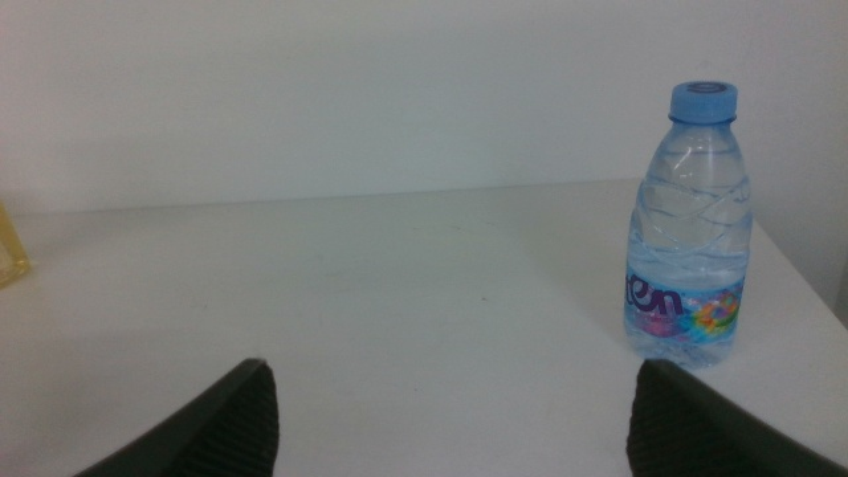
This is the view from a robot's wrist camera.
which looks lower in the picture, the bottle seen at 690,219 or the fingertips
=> the fingertips
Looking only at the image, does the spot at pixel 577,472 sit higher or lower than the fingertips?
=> lower
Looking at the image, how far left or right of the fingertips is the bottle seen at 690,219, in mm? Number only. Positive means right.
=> 134
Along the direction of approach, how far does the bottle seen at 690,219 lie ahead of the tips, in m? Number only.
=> 0.202
